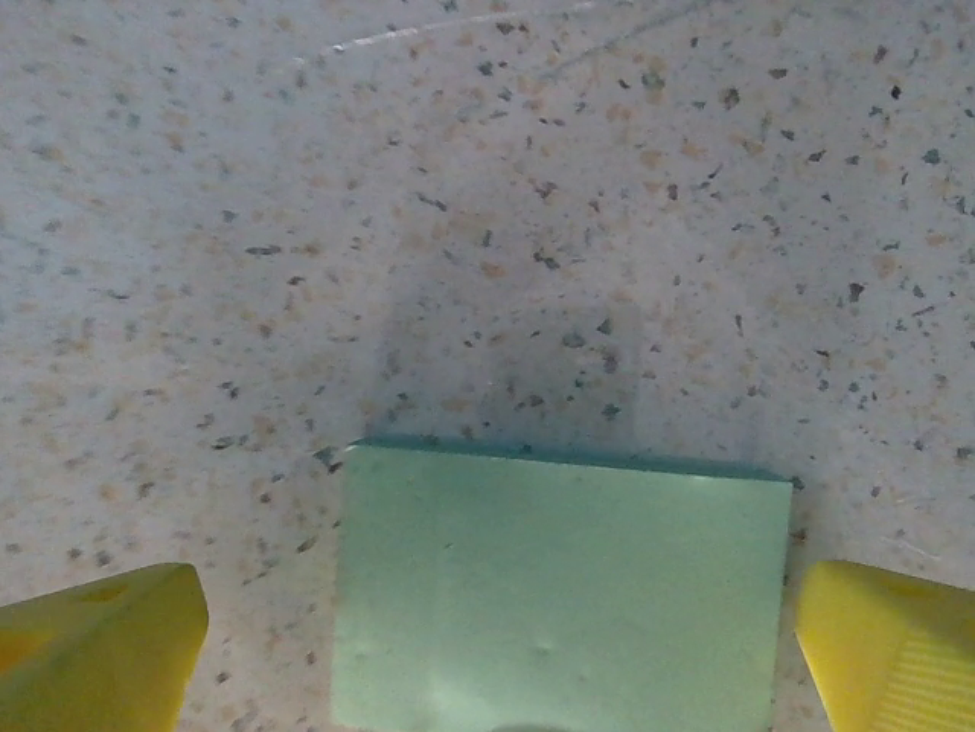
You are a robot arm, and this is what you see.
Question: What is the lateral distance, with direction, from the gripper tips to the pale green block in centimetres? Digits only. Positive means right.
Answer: 0.3

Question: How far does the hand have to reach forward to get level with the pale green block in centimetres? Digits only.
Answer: 0.7

